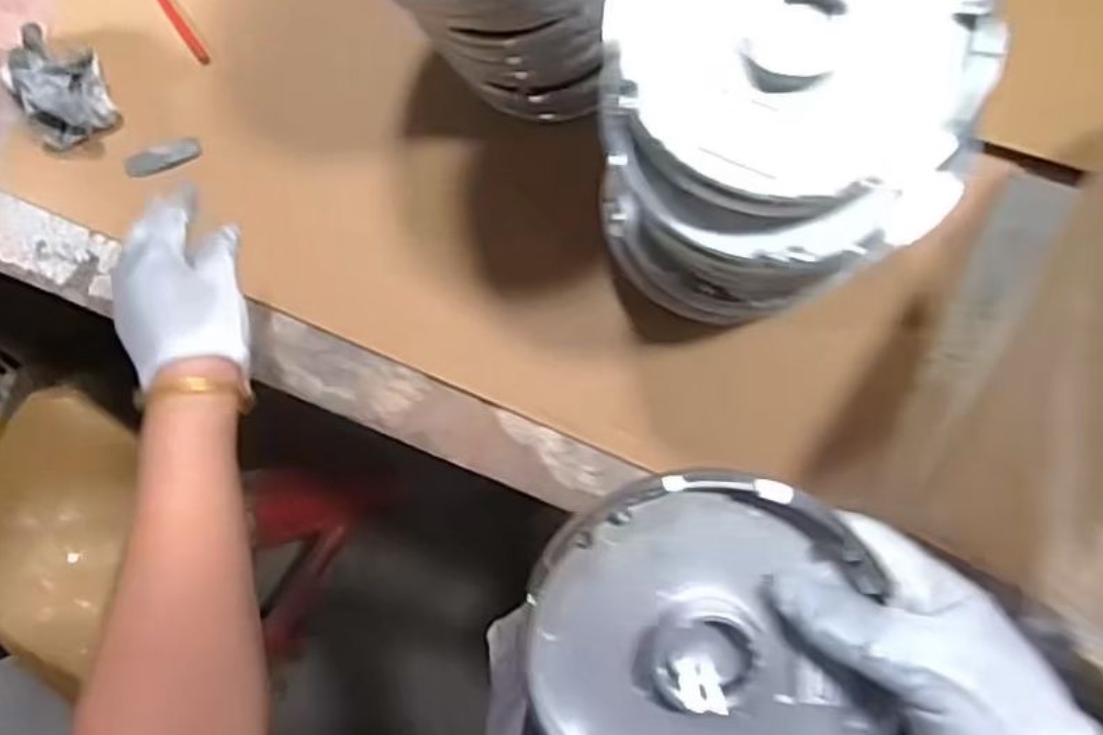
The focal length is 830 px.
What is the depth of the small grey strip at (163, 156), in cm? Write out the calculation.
Edges: (124, 170), (201, 148)
True span ≈ 5.7 cm
Apparent span = √((201 - 124)² + (170 - 148)²) = 80 px
Depth = focal length · true span / apparent span = 830 · 5.7 / 80 = 59.1 cm
